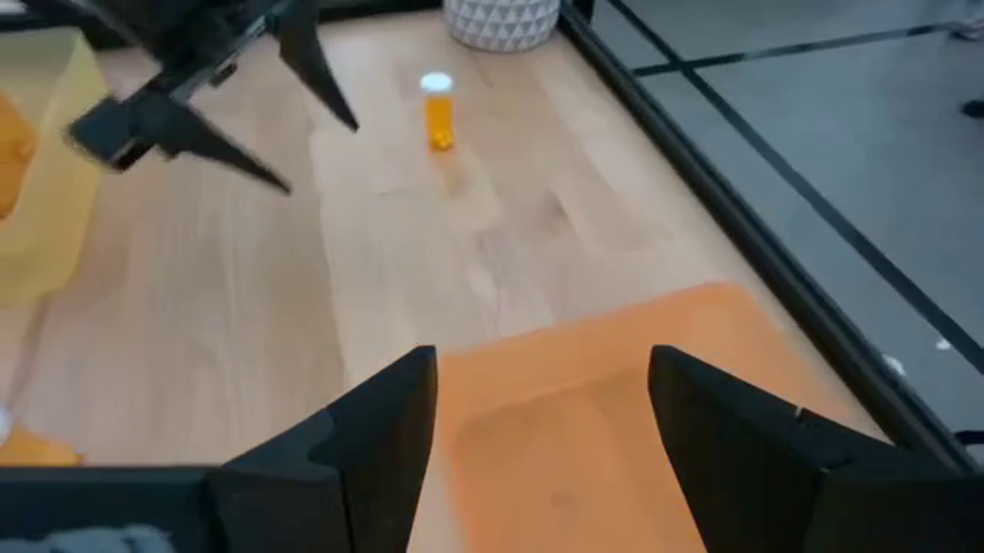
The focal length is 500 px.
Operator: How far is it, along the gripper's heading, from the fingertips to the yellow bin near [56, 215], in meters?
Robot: The yellow bin near [56, 215] is 0.234 meters ahead.
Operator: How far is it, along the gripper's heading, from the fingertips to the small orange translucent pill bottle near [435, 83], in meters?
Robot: The small orange translucent pill bottle near [435, 83] is 0.335 meters ahead.
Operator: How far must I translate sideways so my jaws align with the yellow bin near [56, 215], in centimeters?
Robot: Looks like 31.0 centimeters to the left.
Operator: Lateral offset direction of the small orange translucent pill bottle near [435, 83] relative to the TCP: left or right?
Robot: Going by the photo, left.
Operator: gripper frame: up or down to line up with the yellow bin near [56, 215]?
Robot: In the gripper's own frame, the vertical direction toward the yellow bin near [56, 215] is down.
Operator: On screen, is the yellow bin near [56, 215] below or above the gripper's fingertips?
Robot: The yellow bin near [56, 215] appears above the gripper's fingertips in the picture.
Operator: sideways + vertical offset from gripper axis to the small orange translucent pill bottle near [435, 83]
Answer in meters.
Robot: The alignment correction needed for the small orange translucent pill bottle near [435, 83] in gripper coordinates is 0.058 meters to the left and 0.062 meters up.
